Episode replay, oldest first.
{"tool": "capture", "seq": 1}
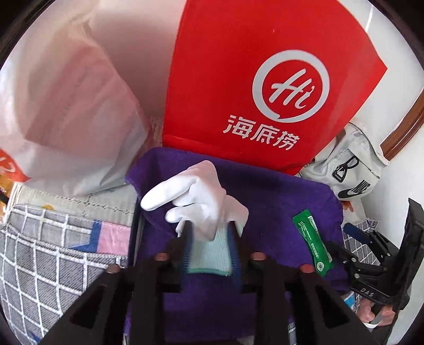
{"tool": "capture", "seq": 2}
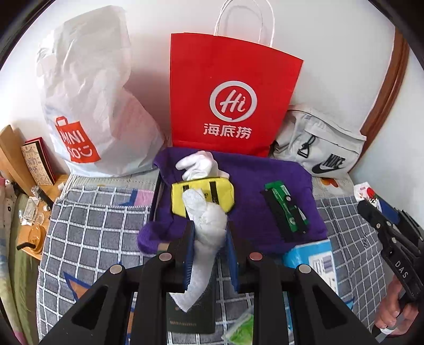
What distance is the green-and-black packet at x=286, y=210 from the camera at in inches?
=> The z-distance from the camera to the green-and-black packet at x=286, y=210 is 12.4 inches.
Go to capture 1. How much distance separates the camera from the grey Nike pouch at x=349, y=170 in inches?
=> The grey Nike pouch at x=349, y=170 is at a depth of 9.1 inches.
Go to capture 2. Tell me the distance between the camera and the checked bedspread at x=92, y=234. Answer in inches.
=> The checked bedspread at x=92, y=234 sits 9.3 inches from the camera.
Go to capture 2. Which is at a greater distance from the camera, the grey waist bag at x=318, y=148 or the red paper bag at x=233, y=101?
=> Between the grey waist bag at x=318, y=148 and the red paper bag at x=233, y=101, the object deeper in the scene is the grey waist bag.
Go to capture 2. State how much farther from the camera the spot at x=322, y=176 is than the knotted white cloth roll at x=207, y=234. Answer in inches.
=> The extra depth of the spot at x=322, y=176 over the knotted white cloth roll at x=207, y=234 is 11.6 inches.
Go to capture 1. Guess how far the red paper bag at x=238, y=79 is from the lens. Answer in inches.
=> The depth of the red paper bag at x=238, y=79 is 4.7 inches.
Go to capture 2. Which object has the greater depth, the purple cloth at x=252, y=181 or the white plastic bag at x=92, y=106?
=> Of the purple cloth at x=252, y=181 and the white plastic bag at x=92, y=106, the one sitting further away is the purple cloth.
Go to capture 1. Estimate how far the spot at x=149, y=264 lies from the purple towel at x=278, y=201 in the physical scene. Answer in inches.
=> As the crow flies, the purple towel at x=278, y=201 to the spot at x=149, y=264 is 8.7 inches.
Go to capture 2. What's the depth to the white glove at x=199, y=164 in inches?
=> The depth of the white glove at x=199, y=164 is 11.6 inches.
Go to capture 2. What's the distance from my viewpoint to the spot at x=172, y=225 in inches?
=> The camera's distance to the spot at x=172, y=225 comes out to 10.6 inches.
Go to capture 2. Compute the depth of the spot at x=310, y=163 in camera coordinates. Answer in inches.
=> The estimated depth of the spot at x=310, y=163 from the camera is 14.3 inches.
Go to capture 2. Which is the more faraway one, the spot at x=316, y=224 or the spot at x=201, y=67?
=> Of the pair the spot at x=316, y=224 and the spot at x=201, y=67, the one farther out is the spot at x=316, y=224.
